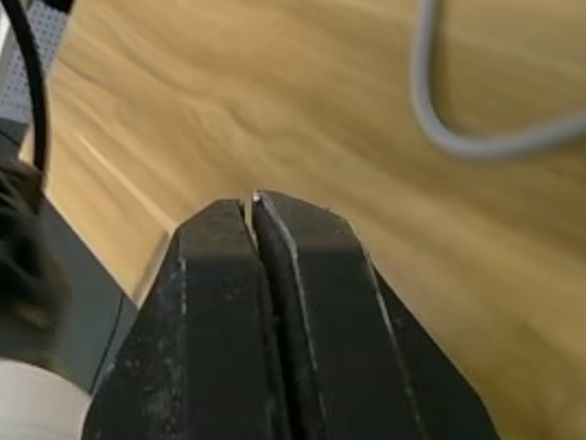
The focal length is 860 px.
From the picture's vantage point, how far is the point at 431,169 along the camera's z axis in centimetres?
33.4

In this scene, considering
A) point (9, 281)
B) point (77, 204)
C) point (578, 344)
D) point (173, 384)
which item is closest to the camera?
point (173, 384)

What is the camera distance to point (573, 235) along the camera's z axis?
0.937 feet

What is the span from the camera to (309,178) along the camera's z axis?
1.273 ft

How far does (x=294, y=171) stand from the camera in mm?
398

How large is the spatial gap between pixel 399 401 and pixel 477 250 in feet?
0.824

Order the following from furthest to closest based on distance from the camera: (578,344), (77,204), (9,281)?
(77,204) > (578,344) > (9,281)

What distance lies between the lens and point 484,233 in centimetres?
31.0

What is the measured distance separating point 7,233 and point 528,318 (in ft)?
0.578

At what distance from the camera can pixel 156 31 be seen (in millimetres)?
538

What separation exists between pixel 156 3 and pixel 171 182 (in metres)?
0.137

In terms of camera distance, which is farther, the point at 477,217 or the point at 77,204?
the point at 77,204

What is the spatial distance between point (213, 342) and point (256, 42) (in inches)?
15.36

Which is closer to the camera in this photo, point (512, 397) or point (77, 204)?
point (512, 397)

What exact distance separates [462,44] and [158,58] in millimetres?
246

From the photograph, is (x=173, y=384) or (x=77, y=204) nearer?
(x=173, y=384)

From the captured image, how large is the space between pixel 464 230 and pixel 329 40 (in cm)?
12.6

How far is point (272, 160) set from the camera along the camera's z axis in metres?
0.413

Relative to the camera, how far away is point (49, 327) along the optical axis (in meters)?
0.179

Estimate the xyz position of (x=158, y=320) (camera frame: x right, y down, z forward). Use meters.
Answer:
(-0.012, 0.009, 0.073)

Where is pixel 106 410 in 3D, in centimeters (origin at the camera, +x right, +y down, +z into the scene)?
(-1.5, 1.5, 6.8)

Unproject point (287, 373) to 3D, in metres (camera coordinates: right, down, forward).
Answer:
(-0.001, 0.012, 0.069)

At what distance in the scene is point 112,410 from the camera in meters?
0.068
